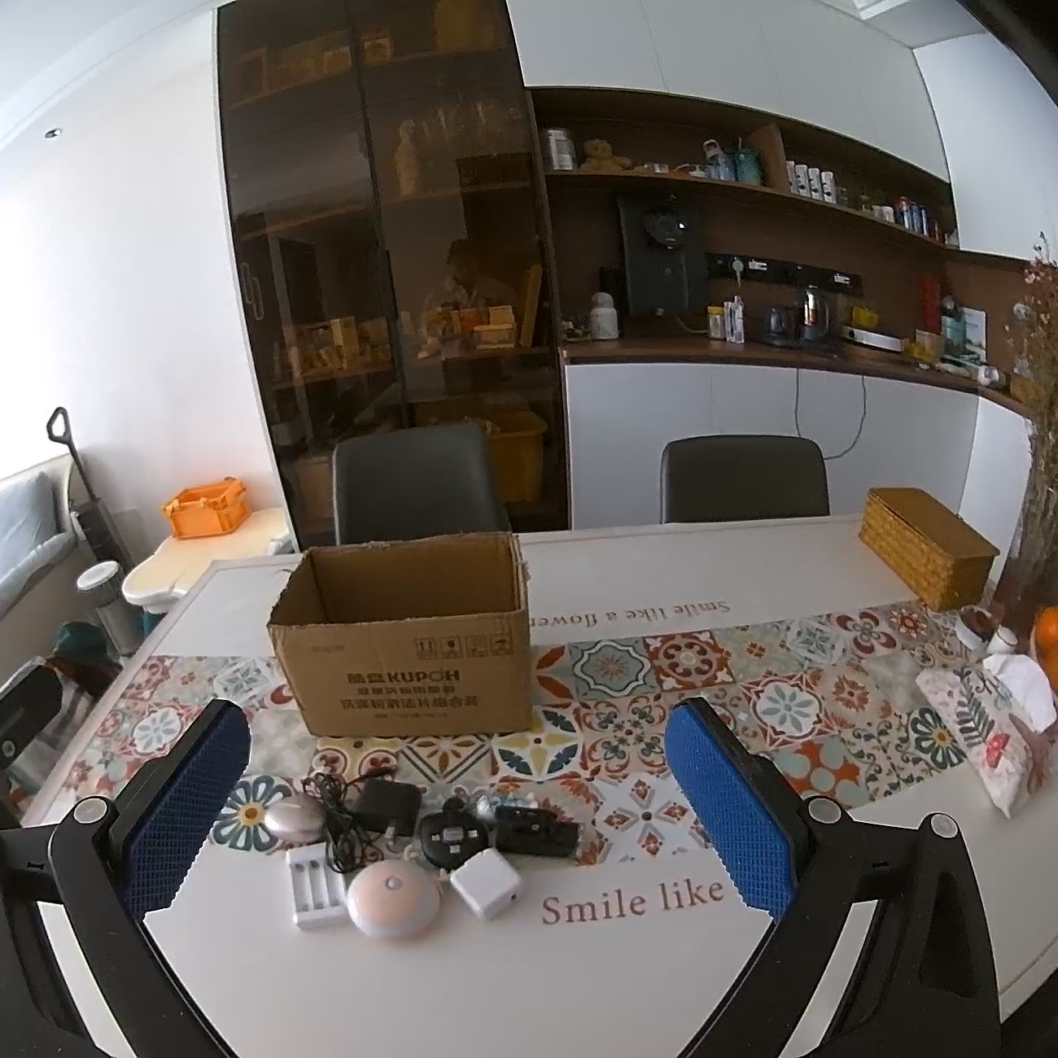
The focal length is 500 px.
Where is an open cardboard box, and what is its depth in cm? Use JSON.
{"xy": [409, 652], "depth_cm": 42.1}
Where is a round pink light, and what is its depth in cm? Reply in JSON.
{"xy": [395, 898], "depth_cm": 30.4}
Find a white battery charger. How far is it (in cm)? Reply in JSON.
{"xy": [313, 888], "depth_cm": 33.6}
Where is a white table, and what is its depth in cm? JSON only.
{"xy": [613, 977], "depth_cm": 24.8}
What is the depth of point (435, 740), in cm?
48.1
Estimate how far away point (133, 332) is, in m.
1.536
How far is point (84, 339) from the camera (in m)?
1.542
